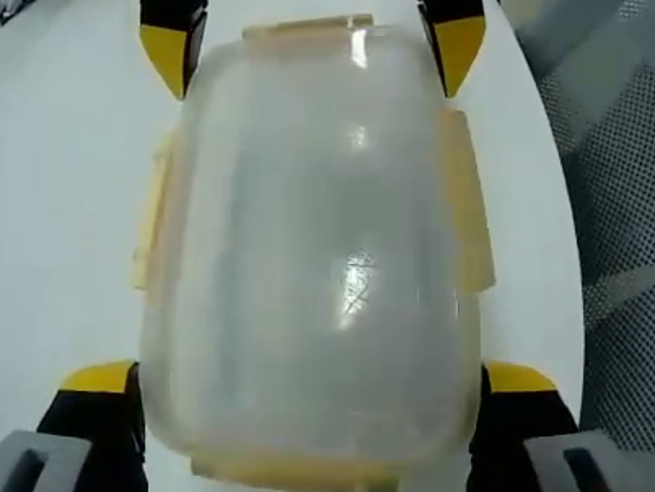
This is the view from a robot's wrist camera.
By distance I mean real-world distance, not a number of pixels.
As the crow flies, the spot at pixel (124, 70) to the spot at pixel (176, 70) is 0.20 m.
Between the spot at pixel (114, 126) and the spot at pixel (515, 227), the nearer to the camera turns out to be the spot at pixel (515, 227).
In camera coordinates, the spot at pixel (571, 320) has a depth of 0.15 m.
Seen from the camera, the spot at pixel (518, 354) lies at a depth of 0.15 m.
